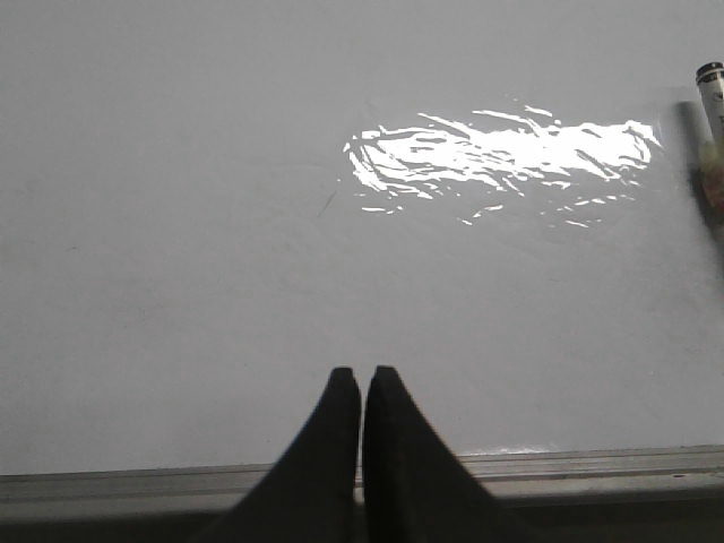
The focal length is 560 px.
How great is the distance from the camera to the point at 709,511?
0.255m

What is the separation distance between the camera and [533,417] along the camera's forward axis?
268 mm

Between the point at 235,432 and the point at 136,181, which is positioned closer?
the point at 235,432

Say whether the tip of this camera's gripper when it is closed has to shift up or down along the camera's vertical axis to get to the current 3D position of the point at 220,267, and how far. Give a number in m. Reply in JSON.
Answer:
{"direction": "up", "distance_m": 0.024}

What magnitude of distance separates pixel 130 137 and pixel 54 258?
2.92 inches

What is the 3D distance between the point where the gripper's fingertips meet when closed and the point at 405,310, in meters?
0.166

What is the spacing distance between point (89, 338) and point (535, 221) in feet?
0.762

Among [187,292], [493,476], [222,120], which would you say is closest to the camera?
[493,476]

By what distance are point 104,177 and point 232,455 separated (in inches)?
6.21

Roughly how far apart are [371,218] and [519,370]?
10.6 centimetres

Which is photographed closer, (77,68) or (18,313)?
(18,313)

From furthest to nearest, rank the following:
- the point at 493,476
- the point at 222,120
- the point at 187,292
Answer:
1. the point at 222,120
2. the point at 187,292
3. the point at 493,476

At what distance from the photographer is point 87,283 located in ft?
0.917

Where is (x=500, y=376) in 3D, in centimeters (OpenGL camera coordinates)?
(6.7, -6.2, -27.4)

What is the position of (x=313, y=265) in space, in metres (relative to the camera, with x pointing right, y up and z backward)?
(-0.025, -0.008, -0.286)

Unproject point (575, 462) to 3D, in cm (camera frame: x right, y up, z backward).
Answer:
(9.9, -9.9, -26.2)

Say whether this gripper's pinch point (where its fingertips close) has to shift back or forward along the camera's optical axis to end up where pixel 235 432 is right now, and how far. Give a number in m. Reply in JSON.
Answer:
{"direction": "forward", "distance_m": 0.148}

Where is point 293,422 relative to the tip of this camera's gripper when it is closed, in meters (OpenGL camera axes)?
(-0.033, -0.050, -0.150)

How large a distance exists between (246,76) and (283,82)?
0.84 inches

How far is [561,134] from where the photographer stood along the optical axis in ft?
1.025

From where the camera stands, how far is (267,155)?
0.302 meters

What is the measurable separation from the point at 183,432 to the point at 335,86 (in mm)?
199

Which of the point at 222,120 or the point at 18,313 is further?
the point at 222,120

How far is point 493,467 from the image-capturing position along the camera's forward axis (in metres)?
0.261

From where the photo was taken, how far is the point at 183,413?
26.5cm

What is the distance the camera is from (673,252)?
29.4 cm

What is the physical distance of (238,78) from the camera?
1.037ft
